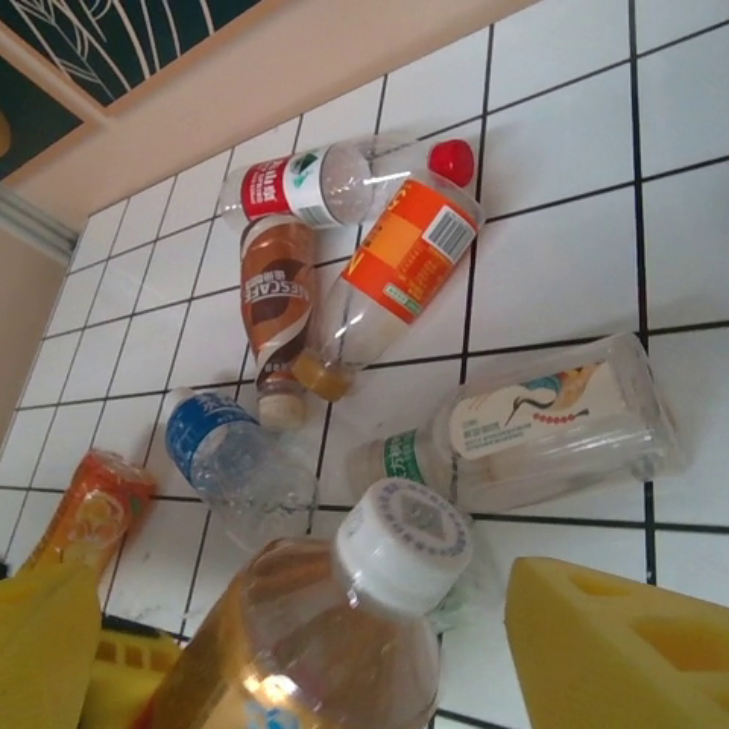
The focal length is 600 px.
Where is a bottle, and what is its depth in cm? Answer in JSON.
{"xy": [340, 183], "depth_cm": 44.5}
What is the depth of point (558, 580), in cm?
7.9
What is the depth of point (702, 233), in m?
0.31
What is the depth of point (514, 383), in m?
0.28
